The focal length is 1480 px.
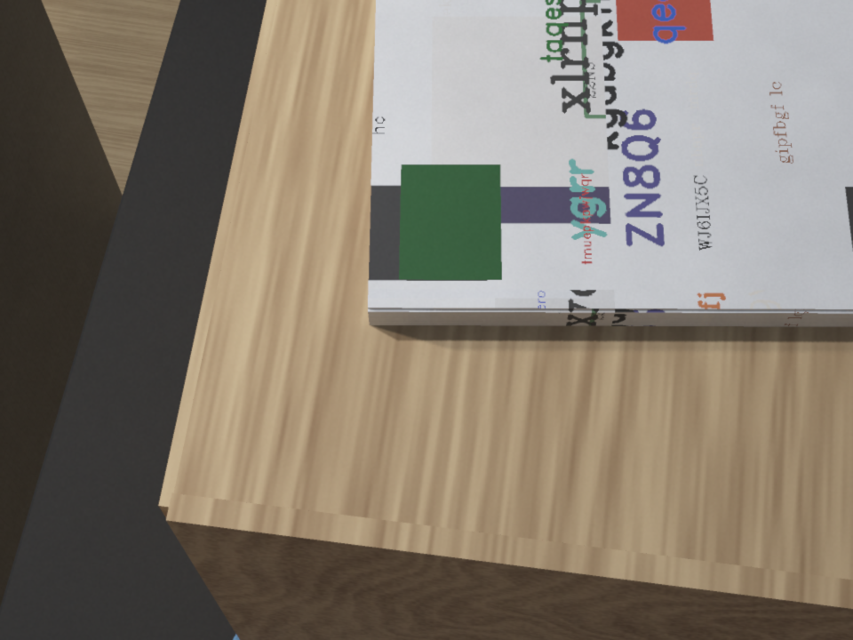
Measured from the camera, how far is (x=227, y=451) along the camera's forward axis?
483 millimetres

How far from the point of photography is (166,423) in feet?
2.938

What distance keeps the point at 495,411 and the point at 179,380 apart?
0.454 metres

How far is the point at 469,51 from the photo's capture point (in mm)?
530

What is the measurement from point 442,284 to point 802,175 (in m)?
0.131

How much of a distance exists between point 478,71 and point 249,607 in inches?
8.90

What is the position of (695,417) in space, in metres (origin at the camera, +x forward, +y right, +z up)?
(0.486, 0.088, -0.032)

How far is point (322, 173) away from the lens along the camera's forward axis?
20.65 inches

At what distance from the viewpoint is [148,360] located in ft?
2.993

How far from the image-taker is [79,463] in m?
0.886

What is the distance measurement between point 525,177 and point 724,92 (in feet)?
0.258

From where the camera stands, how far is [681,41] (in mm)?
531

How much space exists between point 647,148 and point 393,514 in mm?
155

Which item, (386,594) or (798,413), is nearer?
(798,413)

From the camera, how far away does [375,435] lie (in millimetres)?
485

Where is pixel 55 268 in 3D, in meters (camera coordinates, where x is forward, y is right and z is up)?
(1.600, -0.402, 0.055)

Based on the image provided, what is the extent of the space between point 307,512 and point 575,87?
17.7 centimetres

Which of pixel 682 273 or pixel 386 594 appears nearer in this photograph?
pixel 682 273

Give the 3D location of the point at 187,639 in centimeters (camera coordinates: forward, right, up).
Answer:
(84.3, -13.6, -18.2)

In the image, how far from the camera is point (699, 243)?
0.498 metres
